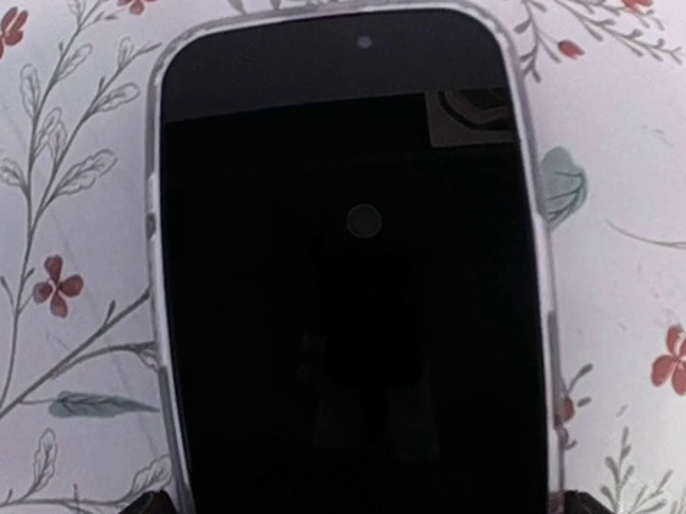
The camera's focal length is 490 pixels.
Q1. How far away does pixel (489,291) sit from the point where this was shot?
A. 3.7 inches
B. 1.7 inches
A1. A

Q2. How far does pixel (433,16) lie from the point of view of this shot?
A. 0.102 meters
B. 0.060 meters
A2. A

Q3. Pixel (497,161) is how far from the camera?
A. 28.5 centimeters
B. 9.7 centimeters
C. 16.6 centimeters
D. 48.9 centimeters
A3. B

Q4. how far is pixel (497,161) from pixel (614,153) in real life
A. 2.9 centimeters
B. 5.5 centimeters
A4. A

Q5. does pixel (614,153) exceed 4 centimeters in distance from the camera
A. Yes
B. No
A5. A

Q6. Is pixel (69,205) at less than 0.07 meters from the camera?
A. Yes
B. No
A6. B

